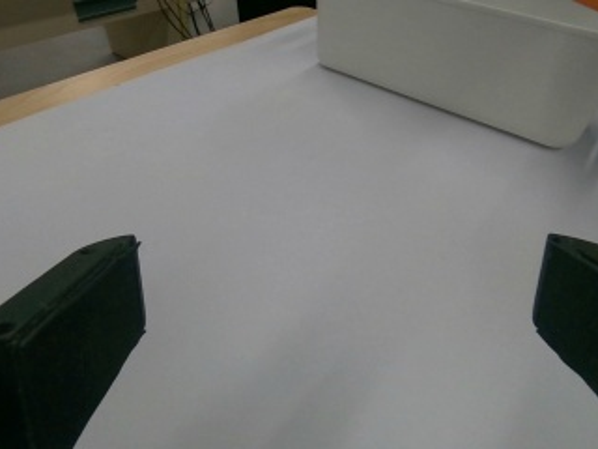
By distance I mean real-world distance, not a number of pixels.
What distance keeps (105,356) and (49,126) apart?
1.086ft

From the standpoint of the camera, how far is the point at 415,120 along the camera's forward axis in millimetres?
366

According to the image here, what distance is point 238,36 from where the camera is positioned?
1.700 ft

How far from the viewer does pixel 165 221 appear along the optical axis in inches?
10.27

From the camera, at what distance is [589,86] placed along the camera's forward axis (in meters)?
0.293

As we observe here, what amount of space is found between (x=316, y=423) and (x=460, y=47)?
309mm

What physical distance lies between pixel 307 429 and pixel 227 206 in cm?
15.0

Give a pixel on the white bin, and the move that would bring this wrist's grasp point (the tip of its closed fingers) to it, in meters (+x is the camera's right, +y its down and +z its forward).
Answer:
[469, 60], offset (0.133, -0.143, 0.223)

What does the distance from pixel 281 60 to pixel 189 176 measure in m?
0.223

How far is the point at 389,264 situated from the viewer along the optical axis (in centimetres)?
24.1

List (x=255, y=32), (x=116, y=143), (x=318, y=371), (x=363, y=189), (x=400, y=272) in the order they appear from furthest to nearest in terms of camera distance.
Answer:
(x=255, y=32) > (x=116, y=143) > (x=363, y=189) > (x=400, y=272) > (x=318, y=371)

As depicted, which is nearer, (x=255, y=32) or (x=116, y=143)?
(x=116, y=143)

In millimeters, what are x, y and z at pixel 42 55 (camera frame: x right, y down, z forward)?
(-1196, -787, 1862)

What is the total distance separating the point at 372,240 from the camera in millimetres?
255

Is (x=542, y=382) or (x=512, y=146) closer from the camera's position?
(x=542, y=382)

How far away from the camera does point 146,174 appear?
11.62 inches

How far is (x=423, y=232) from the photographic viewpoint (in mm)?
262

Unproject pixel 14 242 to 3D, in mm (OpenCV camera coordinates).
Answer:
(-173, 11, 242)
